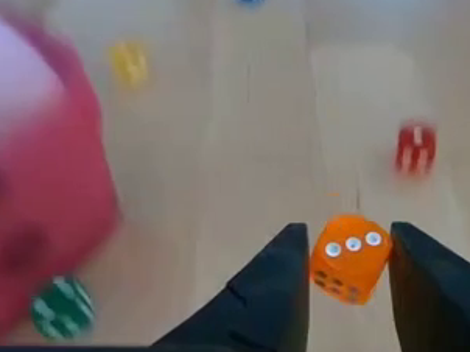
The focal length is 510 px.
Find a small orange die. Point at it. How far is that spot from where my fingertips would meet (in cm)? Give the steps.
Where the fingertips would meet: pixel (340, 245), depth ≈ 11.0 cm
Small orange die: pixel (349, 257), depth ≈ 10.0 cm
Ahead = object depth - fingertip depth = 10.0 - 11.0 = -1.0 cm
Right of the fingertips ≈ 0.1 cm
Down from the fingertips ≈ 0.1 cm
Total distance = sqrt(ahead^2 + right^2 + down^2) = sqrt((-1.0)^2 + 0.1^2 + 0.1^2) = 1.0 cm
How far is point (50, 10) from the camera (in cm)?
32.3
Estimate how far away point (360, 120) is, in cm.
24.9
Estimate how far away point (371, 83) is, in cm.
26.8
